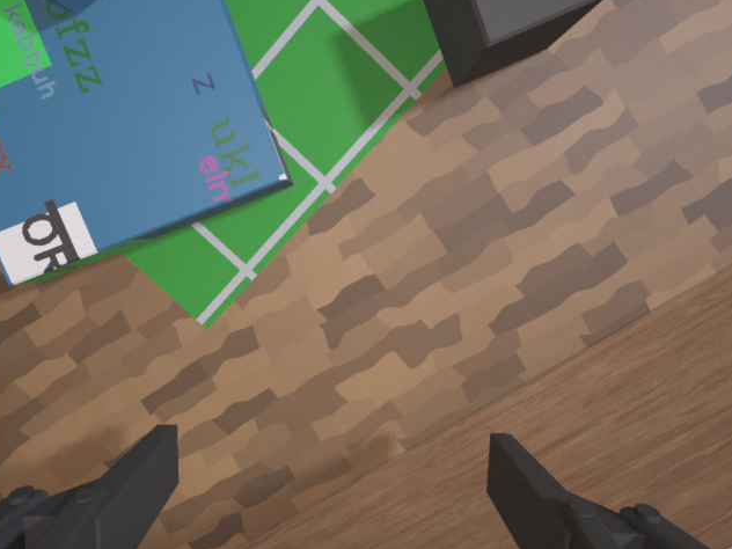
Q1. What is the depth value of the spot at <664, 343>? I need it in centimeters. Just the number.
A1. 90.3

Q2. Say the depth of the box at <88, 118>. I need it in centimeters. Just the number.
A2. 12.5

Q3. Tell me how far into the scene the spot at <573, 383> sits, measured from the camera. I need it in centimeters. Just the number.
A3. 90.5

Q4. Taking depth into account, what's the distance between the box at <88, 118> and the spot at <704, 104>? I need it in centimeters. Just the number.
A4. 22.6

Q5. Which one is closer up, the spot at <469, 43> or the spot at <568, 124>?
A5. spot at <469, 43>

